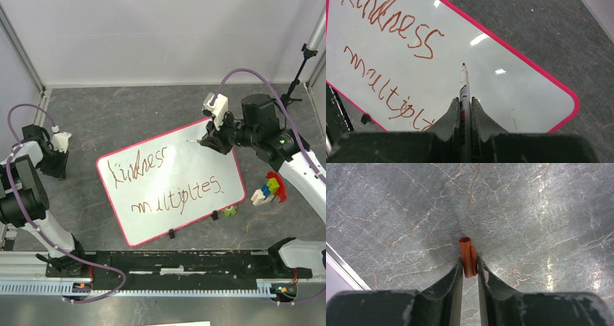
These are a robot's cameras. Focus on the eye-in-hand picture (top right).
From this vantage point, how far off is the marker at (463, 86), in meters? 0.158 m
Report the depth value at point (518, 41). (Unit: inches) 17.4 in
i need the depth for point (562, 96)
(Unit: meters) 0.204 m
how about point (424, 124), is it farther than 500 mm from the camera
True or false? false
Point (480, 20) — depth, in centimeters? 44.8 cm
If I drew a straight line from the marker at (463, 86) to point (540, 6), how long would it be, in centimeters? 43.3 cm
